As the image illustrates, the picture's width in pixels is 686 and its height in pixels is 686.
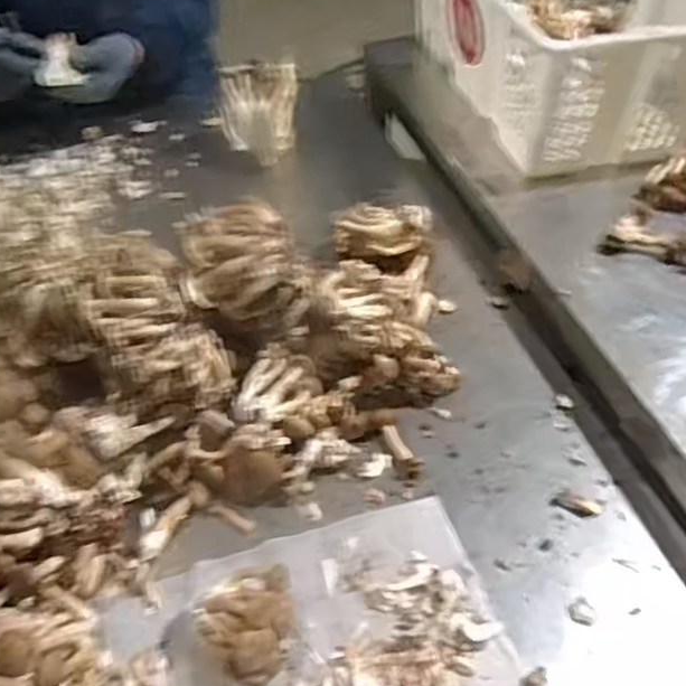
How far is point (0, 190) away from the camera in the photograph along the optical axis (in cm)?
88.9

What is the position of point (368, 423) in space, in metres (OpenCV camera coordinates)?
(0.024, 0.076, 0.650)

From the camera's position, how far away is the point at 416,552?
56.0 cm

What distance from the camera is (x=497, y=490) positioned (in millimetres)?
616

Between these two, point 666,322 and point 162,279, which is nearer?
point 162,279

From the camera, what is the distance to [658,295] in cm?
70.7

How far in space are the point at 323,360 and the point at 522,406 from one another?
0.642ft

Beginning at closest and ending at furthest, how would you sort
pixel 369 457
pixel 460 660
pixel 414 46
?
pixel 460 660 → pixel 369 457 → pixel 414 46

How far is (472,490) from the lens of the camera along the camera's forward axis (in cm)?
61.7

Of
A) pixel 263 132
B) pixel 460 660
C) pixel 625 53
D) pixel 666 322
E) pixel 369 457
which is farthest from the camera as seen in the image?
pixel 263 132

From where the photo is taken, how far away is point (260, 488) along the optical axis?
0.59 m

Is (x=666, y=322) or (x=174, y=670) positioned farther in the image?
(x=666, y=322)

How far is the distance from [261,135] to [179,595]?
24.47 inches

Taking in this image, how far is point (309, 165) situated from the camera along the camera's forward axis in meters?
1.04

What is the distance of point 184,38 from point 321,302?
62.6cm

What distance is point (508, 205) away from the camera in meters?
0.83

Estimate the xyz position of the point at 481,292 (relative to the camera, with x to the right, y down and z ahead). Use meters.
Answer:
(0.152, -0.053, 0.788)

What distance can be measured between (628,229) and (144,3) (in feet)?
2.35

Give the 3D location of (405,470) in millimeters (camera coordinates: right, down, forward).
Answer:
(56, 115, 620)

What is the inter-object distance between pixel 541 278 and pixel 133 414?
0.43 metres

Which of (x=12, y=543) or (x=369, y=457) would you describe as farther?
(x=369, y=457)

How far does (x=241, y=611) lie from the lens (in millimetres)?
478

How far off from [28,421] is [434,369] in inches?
14.39
